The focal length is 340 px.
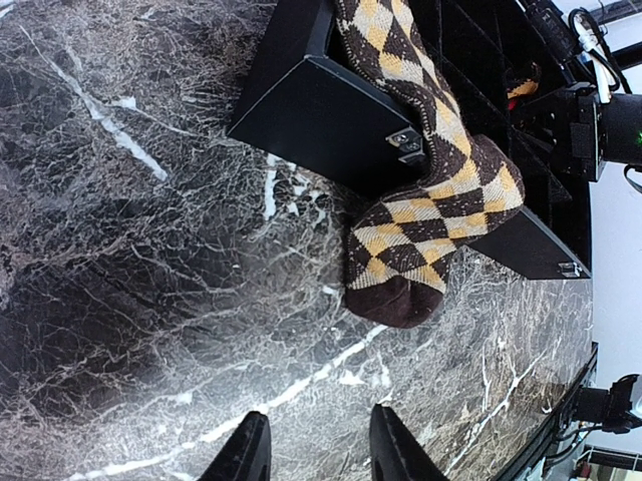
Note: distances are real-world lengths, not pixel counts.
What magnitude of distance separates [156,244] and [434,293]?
16.3cm

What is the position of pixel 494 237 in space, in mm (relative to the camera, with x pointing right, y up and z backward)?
(133, 3, -230)

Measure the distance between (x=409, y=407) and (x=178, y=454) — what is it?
15.8 centimetres

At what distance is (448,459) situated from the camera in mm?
244

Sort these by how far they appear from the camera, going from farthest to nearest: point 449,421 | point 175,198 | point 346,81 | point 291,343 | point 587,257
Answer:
point 587,257
point 449,421
point 291,343
point 175,198
point 346,81

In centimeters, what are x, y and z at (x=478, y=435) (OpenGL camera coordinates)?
(16.1, -18.8, -27.0)

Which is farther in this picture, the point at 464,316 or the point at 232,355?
the point at 464,316

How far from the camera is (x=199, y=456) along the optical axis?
0.461ft

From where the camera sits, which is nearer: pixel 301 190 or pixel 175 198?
pixel 175 198

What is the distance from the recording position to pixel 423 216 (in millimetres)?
174

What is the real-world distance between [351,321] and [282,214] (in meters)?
0.073

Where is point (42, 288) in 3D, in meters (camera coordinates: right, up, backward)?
(-0.112, -0.019, -0.112)

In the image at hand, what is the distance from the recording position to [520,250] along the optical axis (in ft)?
0.789

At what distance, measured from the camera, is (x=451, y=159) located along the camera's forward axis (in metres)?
0.124

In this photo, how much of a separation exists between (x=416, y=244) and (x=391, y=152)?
2.85 inches

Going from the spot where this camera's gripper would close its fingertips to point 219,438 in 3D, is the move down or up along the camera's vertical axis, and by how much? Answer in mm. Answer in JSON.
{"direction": "down", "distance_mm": 44}

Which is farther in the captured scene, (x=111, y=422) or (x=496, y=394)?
(x=496, y=394)

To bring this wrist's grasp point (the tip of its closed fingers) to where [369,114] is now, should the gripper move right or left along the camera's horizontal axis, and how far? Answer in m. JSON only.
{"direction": "right", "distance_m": 0.019}

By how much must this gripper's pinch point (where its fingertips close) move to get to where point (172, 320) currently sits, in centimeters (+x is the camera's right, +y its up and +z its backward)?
(-6.5, 1.9, -5.0)

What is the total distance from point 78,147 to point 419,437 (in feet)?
0.925

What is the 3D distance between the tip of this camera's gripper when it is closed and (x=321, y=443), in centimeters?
10.7

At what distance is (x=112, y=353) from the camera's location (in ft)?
0.414

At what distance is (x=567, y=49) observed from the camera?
0.599 feet

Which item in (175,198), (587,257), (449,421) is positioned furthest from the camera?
(587,257)

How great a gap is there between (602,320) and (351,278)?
741 millimetres

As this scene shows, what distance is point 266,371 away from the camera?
0.164 m

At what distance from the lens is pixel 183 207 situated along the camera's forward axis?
14.9cm
